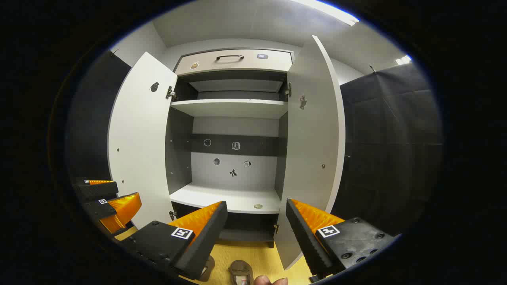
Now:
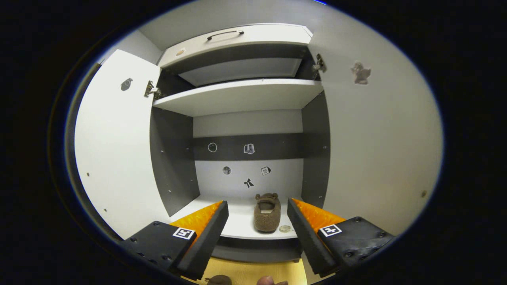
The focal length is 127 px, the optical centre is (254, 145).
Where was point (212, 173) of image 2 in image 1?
[204, 163]
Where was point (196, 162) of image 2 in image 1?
[192, 153]
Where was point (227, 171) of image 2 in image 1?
[217, 162]
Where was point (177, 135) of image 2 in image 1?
[182, 130]
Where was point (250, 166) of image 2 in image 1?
[236, 159]
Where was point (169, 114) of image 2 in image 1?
[178, 113]
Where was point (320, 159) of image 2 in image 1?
[285, 155]
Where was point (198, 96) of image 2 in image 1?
[203, 104]
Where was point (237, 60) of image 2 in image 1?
[235, 79]
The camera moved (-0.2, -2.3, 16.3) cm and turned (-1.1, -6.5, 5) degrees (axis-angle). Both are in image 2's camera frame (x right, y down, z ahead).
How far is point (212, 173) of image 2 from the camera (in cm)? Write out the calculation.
Same point in image 1: (204, 163)
Lens distortion: too large to triangulate
Estimated depth ≈ 57.2 cm
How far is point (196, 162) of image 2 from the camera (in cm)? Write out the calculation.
Same point in image 1: (192, 153)
Lens distortion: too large to triangulate
Estimated depth ≈ 57.6 cm
